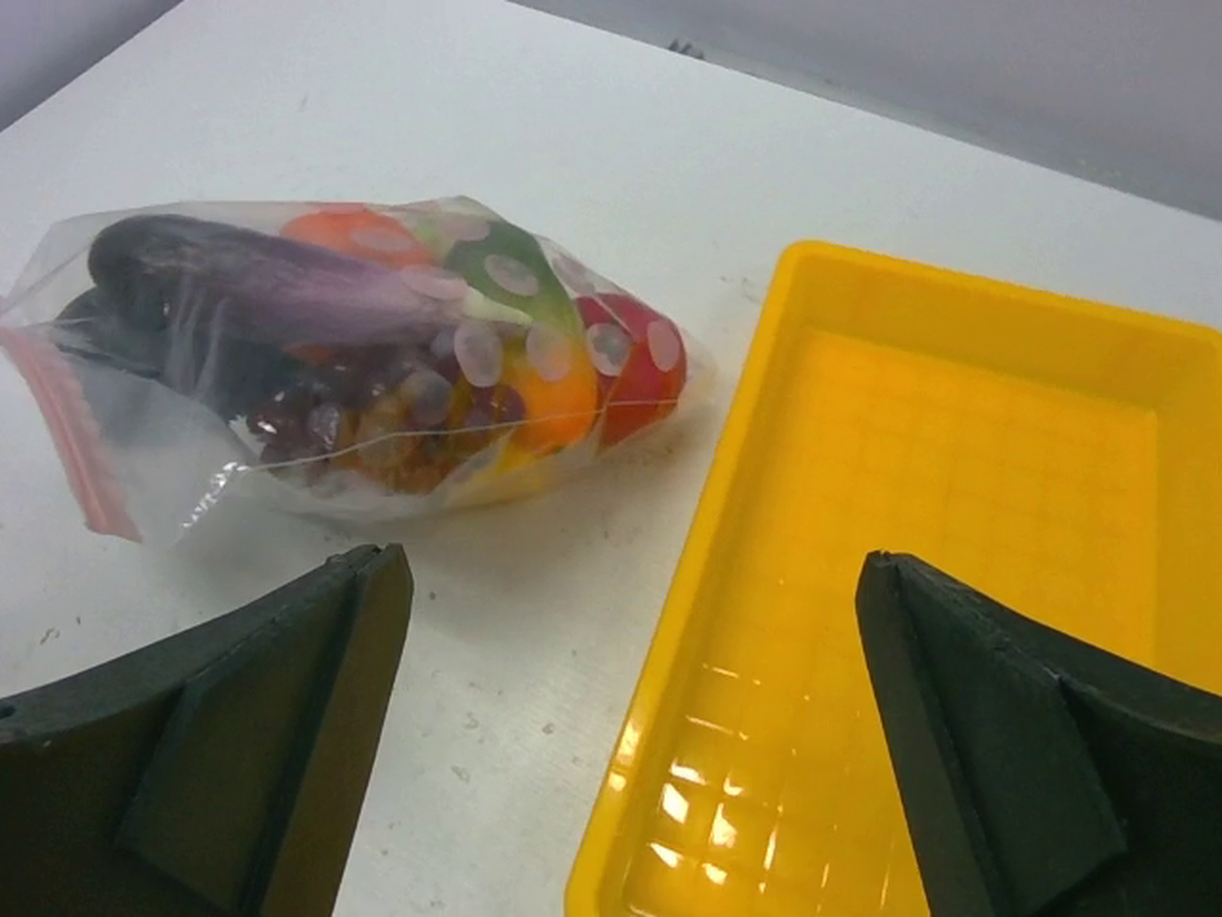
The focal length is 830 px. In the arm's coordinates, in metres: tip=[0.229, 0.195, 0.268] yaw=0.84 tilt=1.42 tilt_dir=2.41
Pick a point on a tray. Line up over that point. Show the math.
Tray: at (982, 425)
Spot straight below the gripper: (660, 802)
Offset right in the picture ≈ 0.190 m
Offset up in the picture ≈ 0.203 m
Picture right, in the arm's axes = (cos(yaw), sin(yaw)) = (cos(0.84), sin(0.84)) = (0.667, 0.745)
Picture up, in the arm's axes = (-sin(yaw), cos(yaw)) = (-0.745, 0.667)
Move = offset right * picture right + offset up * picture up = 0.190 * (0.667, 0.745) + 0.203 * (-0.745, 0.667) = (-0.025, 0.277) m
Goal = tip + move = (0.229, 0.195) + (-0.025, 0.277) = (0.204, 0.472) m
Length of the move = sqrt((-0.025)^2 + 0.277^2) = 0.278 m
Lined up already (within 0.02 m)? 0.278 >= 0.02, so no
